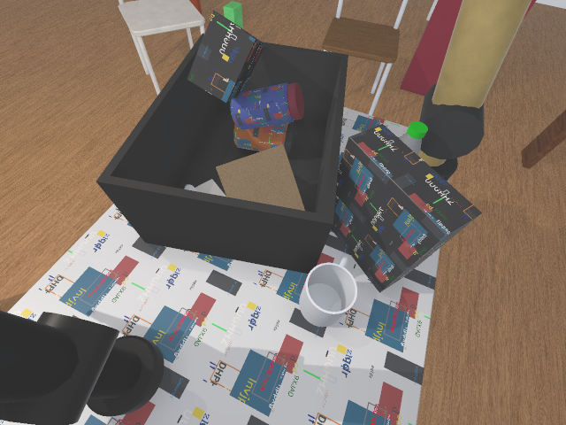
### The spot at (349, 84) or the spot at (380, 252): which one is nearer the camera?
spot at (380, 252)

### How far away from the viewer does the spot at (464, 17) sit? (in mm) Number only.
387

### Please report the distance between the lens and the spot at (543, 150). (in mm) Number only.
1668

